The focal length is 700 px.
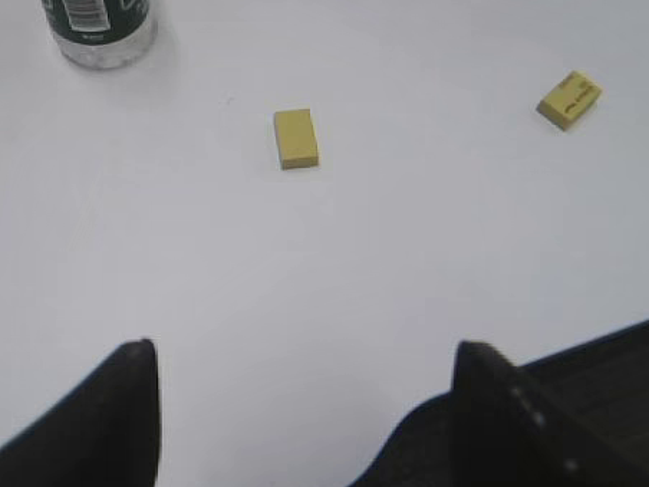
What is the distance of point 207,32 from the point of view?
433 millimetres

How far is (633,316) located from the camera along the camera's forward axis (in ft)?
1.235

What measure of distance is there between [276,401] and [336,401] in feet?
0.095

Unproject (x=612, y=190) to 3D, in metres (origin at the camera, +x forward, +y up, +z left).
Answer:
(0.409, 0.030, -0.162)

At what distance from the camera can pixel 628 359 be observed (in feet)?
3.728

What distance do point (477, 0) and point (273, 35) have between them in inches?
5.41

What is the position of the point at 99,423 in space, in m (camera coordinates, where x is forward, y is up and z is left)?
(0.090, -0.023, 0.028)

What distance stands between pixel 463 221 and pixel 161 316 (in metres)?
0.169

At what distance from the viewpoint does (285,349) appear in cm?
35.2

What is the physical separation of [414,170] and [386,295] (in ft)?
0.257

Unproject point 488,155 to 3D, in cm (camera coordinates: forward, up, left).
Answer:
(41.1, 5.1, -9.5)

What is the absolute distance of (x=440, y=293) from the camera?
0.372 m

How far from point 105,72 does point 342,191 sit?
0.525 feet

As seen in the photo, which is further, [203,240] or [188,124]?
[188,124]

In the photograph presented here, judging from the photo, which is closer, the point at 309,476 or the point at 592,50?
the point at 309,476

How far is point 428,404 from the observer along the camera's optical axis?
0.352 metres

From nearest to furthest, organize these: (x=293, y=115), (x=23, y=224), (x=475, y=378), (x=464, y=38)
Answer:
(x=475, y=378), (x=23, y=224), (x=293, y=115), (x=464, y=38)

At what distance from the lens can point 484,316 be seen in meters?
0.369

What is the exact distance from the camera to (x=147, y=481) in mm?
112

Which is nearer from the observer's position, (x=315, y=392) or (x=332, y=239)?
(x=315, y=392)

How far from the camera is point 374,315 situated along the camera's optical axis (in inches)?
14.33

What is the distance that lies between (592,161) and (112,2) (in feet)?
0.929

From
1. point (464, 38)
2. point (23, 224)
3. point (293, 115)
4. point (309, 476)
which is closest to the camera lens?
point (309, 476)
